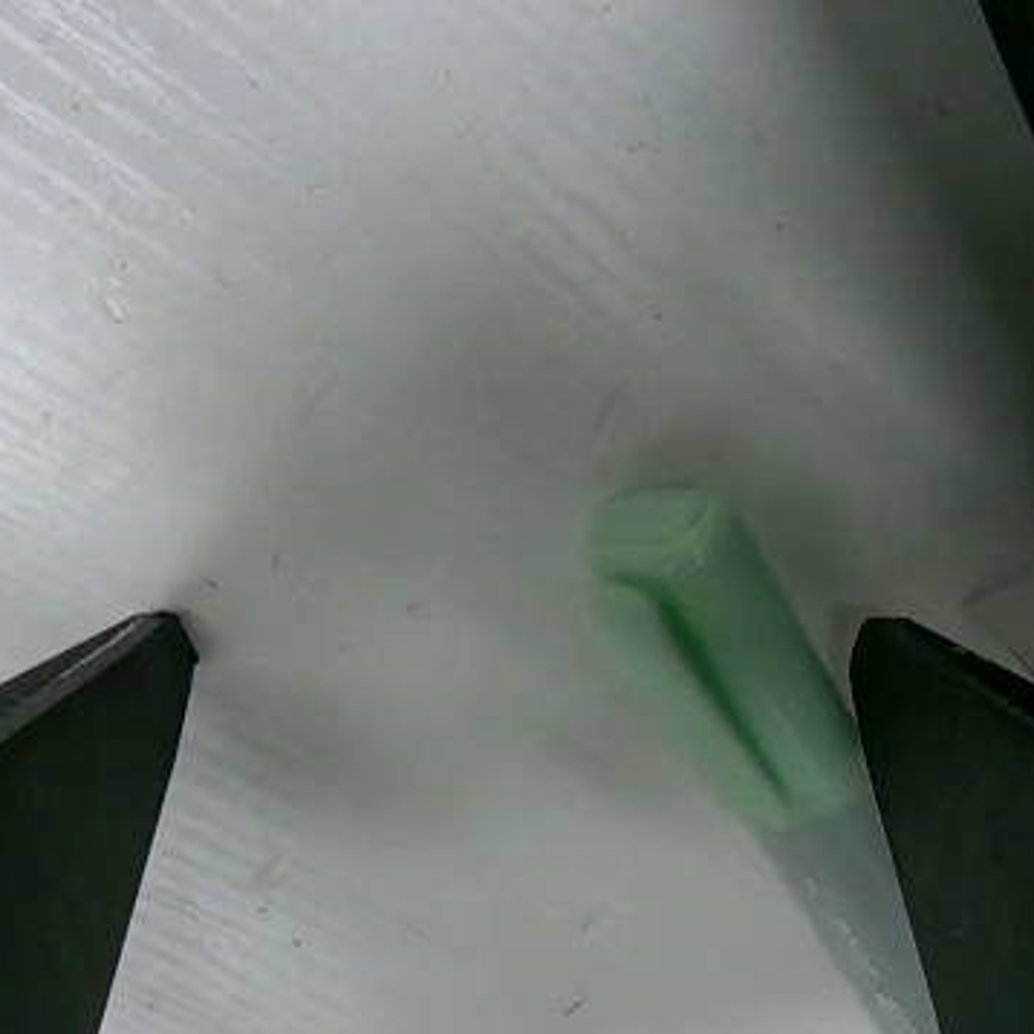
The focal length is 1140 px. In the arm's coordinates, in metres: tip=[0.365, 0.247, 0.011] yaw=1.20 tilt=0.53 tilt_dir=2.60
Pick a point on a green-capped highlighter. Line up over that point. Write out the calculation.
Green-capped highlighter: at (691, 602)
Going straight down, the gripper lands at: (511, 630)
Offset right in the picture ≈ 0.019 m
Offset up in the picture ≈ 0.012 m
Picture right, in the arm's axes = (cos(yaw), sin(yaw)) = (cos(1.20), sin(1.20)) = (0.362, 0.932)
Picture up, in the arm's axes = (-sin(yaw), cos(yaw)) = (-0.932, 0.362)
Move = offset right × picture right + offset up × picture up = 0.019 × (0.362, 0.932) + 0.012 × (-0.932, 0.362) = (-0.004, 0.022) m
New position = tip + move = (0.365, 0.247) + (-0.004, 0.022) = (0.361, 0.269) m
Distance to move = √((-0.004)² + 0.022²) = 0.022 m
Lined up to begin with (within 0.02 m)? 0.022 ≥ 0.02, so no
